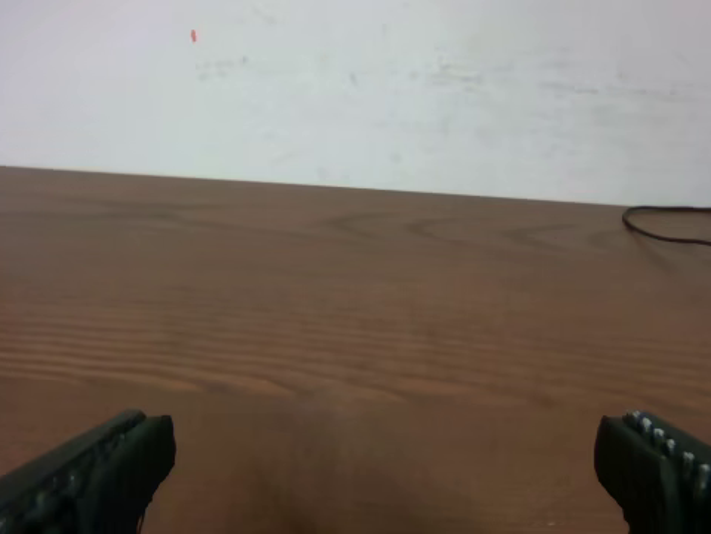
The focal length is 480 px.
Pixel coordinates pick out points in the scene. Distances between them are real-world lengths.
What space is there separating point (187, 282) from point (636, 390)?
37.0 centimetres

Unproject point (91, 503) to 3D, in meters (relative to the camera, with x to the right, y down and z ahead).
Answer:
(-0.038, 0.034, 0.072)

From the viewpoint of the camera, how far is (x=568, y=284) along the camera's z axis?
0.449 m

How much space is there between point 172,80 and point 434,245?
35.5 centimetres

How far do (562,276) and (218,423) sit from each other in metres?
0.338

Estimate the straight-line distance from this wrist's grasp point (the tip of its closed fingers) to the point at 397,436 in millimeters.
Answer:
215

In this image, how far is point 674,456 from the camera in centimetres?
7.2

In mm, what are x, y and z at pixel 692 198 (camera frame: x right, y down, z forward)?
(445, -91, 601)

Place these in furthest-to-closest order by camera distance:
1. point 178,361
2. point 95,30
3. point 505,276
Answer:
point 95,30, point 505,276, point 178,361

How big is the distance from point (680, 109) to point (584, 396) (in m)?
0.421

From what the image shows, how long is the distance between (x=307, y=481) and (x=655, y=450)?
9.03 inches

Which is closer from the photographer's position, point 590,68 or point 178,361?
point 178,361

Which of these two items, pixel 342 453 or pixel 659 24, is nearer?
pixel 342 453

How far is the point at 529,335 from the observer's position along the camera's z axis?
38.3 cm

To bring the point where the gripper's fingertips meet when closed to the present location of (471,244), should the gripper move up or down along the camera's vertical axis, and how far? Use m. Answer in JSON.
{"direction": "up", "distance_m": 0.058}

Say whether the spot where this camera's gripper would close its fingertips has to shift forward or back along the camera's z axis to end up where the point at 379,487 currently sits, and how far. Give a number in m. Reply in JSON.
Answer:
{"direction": "forward", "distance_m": 0.173}

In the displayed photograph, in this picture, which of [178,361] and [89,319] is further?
[89,319]

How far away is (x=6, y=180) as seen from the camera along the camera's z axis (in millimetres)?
596

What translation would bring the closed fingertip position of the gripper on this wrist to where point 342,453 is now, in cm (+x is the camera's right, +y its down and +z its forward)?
(-1.3, 7.7, 19.1)

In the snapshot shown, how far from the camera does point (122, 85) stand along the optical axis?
0.572m

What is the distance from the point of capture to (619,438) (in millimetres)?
84

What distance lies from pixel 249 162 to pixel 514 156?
331 mm

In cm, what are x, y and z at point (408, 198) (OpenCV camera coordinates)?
(6.7, -8.6, 60.1)

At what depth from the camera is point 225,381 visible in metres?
0.333

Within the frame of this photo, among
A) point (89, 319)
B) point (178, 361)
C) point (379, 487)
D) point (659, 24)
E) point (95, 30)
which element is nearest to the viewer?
point (379, 487)

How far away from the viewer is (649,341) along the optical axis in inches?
14.92

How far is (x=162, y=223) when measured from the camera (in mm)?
519
